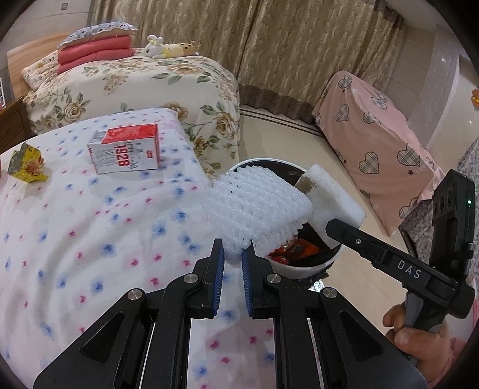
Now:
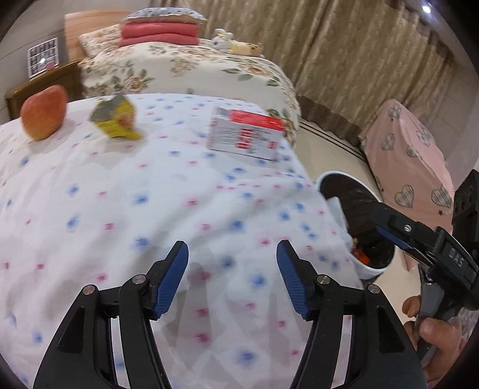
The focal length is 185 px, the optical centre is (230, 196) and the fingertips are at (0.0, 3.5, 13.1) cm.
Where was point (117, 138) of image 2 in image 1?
[32, 182]
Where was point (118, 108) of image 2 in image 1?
[25, 157]
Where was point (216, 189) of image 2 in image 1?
[94, 216]
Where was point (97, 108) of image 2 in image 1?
[11, 160]
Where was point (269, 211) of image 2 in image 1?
[142, 228]
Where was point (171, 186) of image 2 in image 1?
[62, 220]
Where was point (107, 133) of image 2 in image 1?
[24, 180]
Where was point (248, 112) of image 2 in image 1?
[125, 127]
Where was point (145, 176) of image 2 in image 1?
[47, 214]
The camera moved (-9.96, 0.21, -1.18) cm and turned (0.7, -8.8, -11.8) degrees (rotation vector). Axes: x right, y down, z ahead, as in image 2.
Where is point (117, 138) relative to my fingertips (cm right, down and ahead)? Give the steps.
Same point in image 1: (32, 182)
Lens distortion: too large to triangulate
Depth by eye ≈ 19.7 cm
Right of the camera ≈ -14.5 cm
Down from the camera ≈ -7.4 cm
From the fingertips = (right, down, depth) - fingertips = (-14.5, -7.4, 19.7) - (0.0, 3.5, 13.1) = (-14.5, -10.9, 6.6) cm
Between the fingers? no
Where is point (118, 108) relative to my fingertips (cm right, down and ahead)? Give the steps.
Same point in image 1: (25, 157)
Lens distortion: too large to triangulate
Depth by eye ≈ 16.5 cm
Right of the camera ≈ -12.8 cm
Down from the camera ≈ -10.0 cm
From the fingertips = (right, down, depth) - fingertips = (-12.8, -10.0, 16.5) - (0.0, 3.5, 13.1) = (-12.8, -13.5, 3.4) cm
Between the fingers? no
